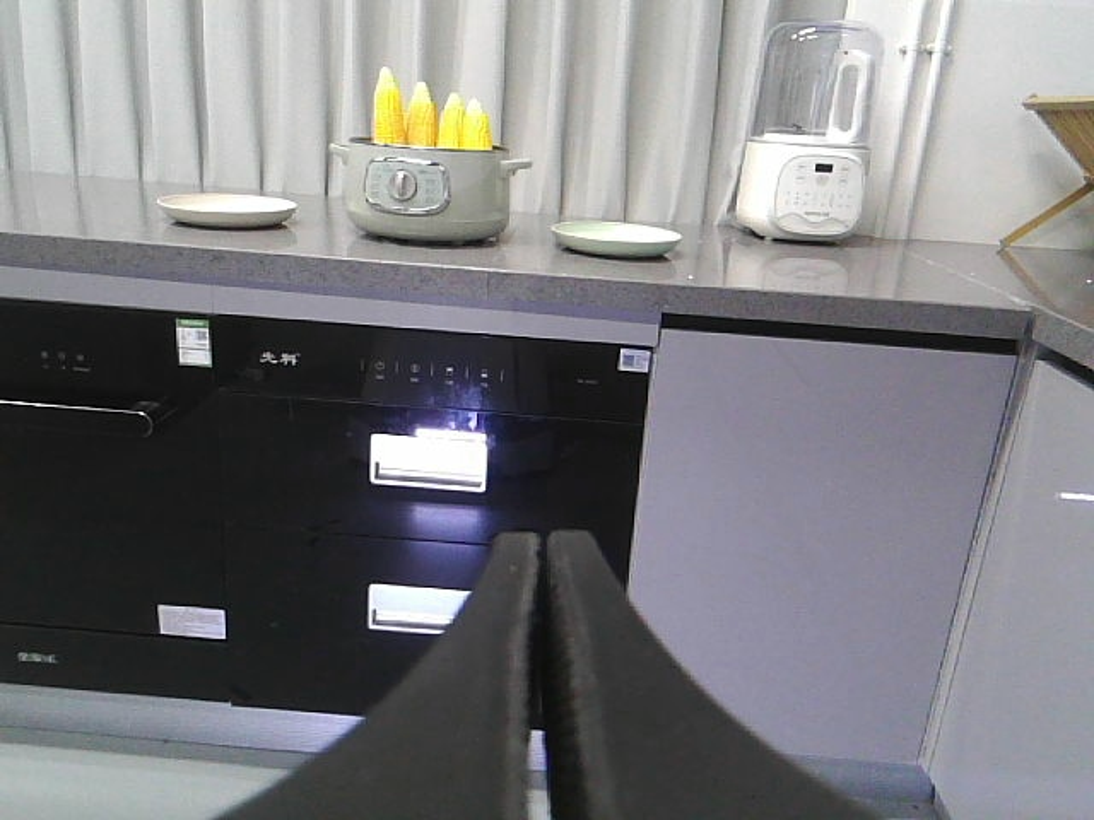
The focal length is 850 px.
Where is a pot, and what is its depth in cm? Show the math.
Position in the image: (407, 192)
Endpoints: (343, 186), (509, 197)
Span in the image = √((509 − 343)² + (197 − 186)²) = 166 px
True span ≈ 24.1 cm
Depth = focal length × true span / span in the image = 850 × 24.1 / 166 = 123.4 cm
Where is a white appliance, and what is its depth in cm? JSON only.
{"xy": [811, 94], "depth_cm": 152.5}
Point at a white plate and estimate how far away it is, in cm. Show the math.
Position in the image: (575, 238)
Endpoints: (554, 235), (678, 243)
Span in the image = √((678 − 554)² + (243 − 235)²) = 124 px
True span ≈ 18.3 cm
Depth = focal length × true span / span in the image = 850 × 18.3 / 124 = 125.4 cm
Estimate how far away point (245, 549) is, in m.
1.257
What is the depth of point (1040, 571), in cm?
105.1
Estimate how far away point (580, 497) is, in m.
1.209
